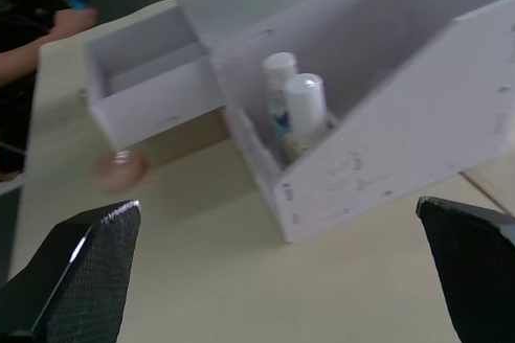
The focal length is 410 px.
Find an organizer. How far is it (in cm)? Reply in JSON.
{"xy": [423, 50], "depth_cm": 24.6}
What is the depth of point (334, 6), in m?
0.331
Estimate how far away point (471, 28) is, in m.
0.246
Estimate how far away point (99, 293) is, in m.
0.075
